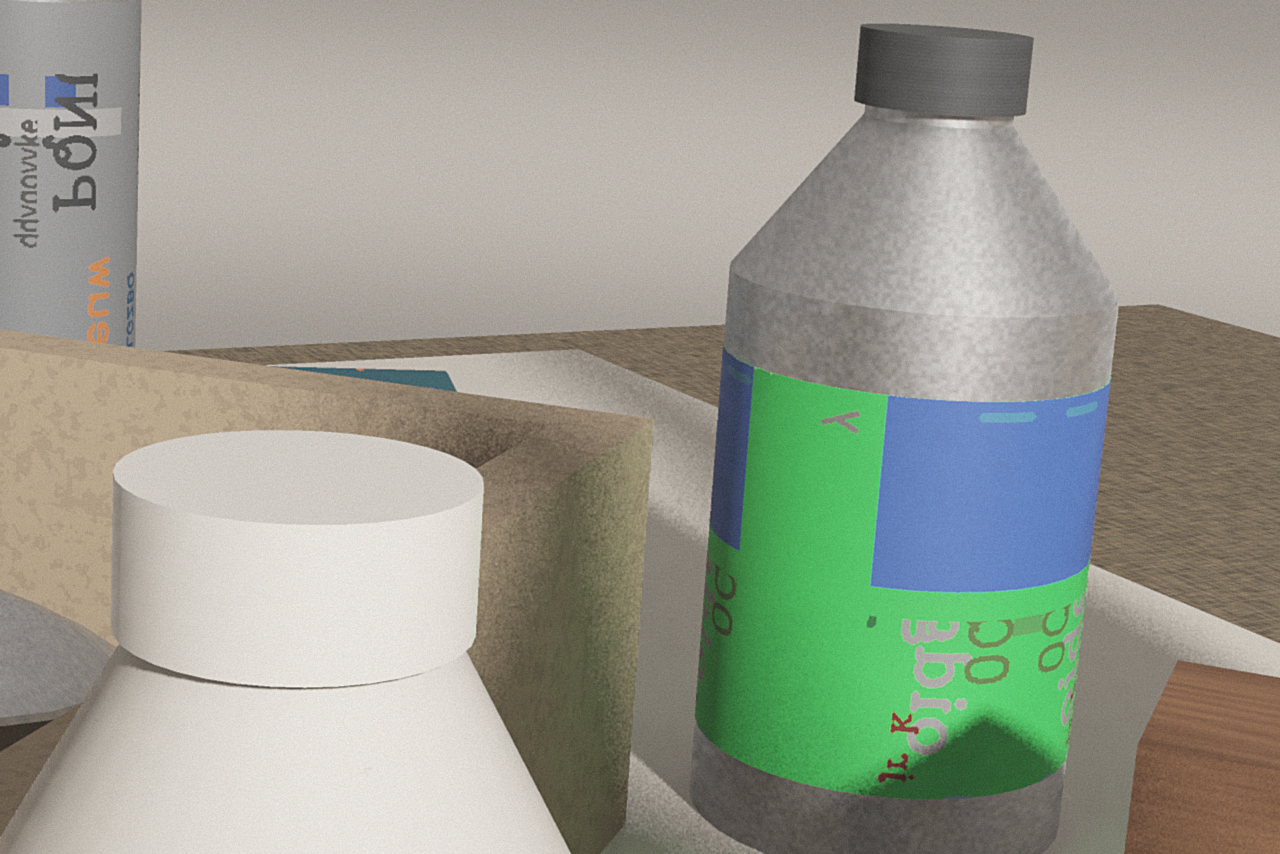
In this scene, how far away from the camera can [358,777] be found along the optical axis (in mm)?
185

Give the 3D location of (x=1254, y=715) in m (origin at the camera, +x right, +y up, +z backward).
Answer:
(0.086, -0.040, -0.333)

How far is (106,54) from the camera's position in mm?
542

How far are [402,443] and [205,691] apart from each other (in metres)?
0.03

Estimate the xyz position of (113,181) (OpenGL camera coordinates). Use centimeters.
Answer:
(-12.2, 5.7, -55.2)

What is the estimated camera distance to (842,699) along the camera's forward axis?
40.7cm

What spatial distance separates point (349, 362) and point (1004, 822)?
0.42 metres

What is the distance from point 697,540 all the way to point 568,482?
24.4cm

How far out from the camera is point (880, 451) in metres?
0.40

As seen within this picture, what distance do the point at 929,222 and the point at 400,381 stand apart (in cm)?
18.5

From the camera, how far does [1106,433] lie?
15.889 feet

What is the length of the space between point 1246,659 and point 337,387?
23.9cm

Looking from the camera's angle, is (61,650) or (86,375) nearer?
(61,650)

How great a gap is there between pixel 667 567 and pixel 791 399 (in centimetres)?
18.9

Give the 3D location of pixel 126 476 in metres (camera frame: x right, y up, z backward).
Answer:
(-0.041, -0.004, -0.191)

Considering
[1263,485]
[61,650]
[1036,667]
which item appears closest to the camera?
[61,650]

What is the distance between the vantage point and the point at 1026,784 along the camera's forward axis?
16.45 inches

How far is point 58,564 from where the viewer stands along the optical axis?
0.44m

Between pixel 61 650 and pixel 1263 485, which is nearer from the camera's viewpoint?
pixel 61 650

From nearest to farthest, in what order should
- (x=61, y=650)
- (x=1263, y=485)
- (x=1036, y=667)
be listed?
(x=61, y=650), (x=1036, y=667), (x=1263, y=485)

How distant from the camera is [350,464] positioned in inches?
7.84

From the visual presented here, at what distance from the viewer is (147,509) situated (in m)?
0.18

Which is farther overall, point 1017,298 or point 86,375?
point 86,375
